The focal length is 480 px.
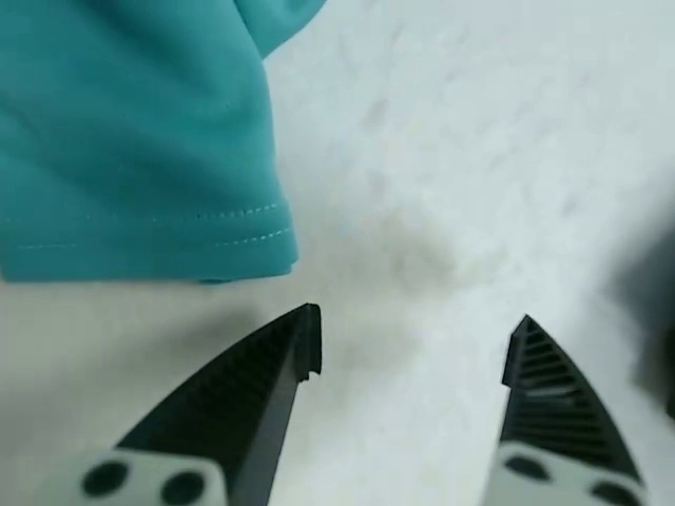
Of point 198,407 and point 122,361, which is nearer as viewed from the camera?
point 198,407

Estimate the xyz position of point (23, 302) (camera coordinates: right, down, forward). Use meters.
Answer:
(-0.084, 0.015, 0.131)

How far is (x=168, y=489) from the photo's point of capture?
0.066 meters

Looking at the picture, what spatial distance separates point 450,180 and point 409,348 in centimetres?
5.3

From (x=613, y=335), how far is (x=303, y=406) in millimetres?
102

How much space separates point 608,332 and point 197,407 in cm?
13.3

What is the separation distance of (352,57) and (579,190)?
0.084 metres

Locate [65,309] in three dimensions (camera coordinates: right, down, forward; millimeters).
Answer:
(-73, 17, 132)

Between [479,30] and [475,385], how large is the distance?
112 mm

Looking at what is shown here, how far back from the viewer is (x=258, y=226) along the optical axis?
13.7cm

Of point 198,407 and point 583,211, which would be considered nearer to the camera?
point 198,407

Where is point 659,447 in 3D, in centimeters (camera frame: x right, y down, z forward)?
(10.8, 6.6, 15.7)

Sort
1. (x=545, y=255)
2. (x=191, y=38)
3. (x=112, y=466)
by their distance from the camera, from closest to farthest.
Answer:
1. (x=112, y=466)
2. (x=191, y=38)
3. (x=545, y=255)

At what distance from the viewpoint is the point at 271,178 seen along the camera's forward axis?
0.138 meters

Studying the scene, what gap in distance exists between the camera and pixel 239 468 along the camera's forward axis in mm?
72

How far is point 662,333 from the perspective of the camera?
158 mm

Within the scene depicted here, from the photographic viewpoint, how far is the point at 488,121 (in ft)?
0.499

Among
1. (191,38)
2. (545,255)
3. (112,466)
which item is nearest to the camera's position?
(112,466)

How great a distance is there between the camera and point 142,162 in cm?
13.1

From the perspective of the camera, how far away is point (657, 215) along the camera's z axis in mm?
160

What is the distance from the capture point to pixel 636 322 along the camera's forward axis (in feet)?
0.515

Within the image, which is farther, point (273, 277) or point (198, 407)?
point (273, 277)

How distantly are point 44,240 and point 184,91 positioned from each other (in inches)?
2.19
